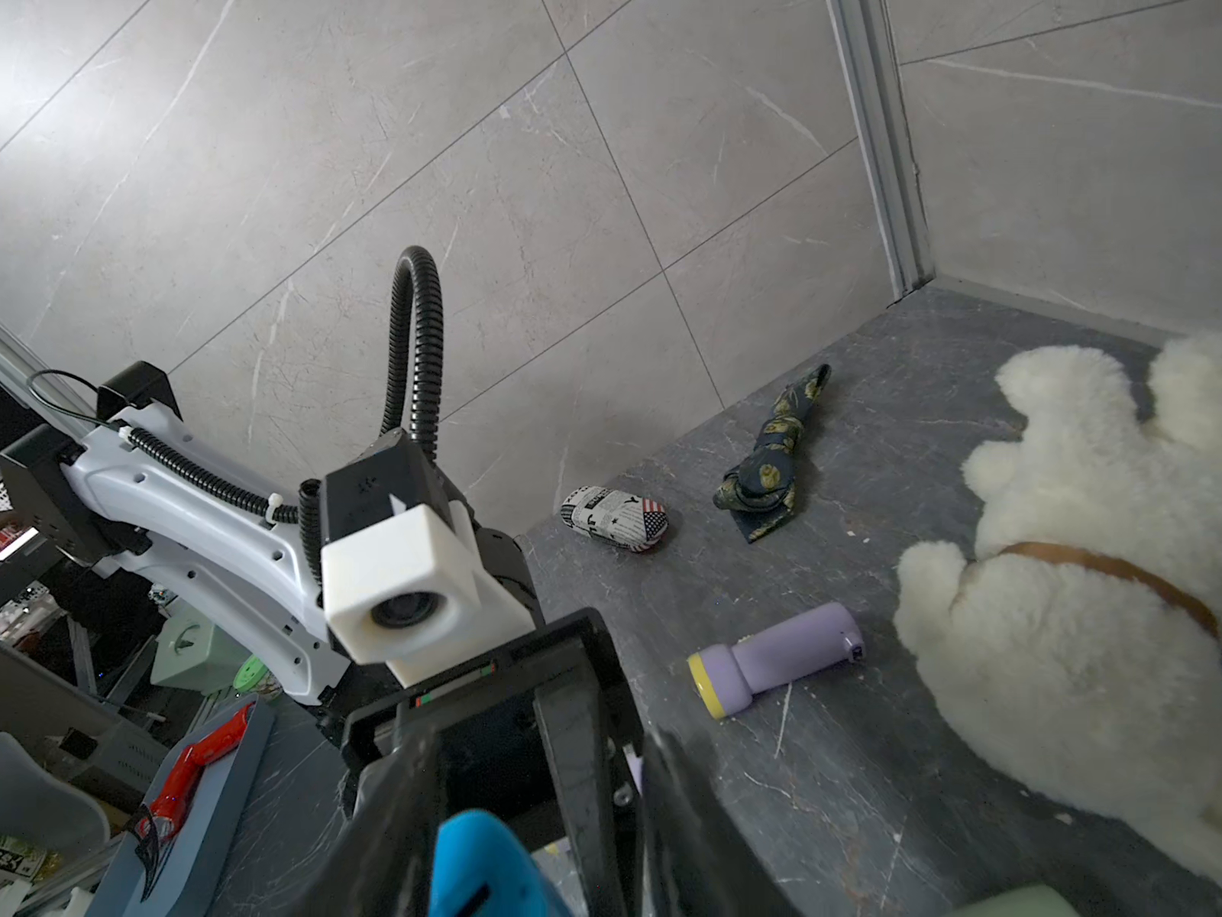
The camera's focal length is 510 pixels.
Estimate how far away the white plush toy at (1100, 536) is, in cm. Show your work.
Real span ≈ 22.5 cm
Opposite edges: (1100, 351), (1100, 813)
Apparent span = 813 - 351 = 462 px
Depth = focal length * real span / apparent span = 510 * 22.5 / 462 = 24.8 cm
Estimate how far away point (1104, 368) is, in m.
0.290
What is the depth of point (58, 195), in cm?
57.1
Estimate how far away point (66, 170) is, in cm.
56.2
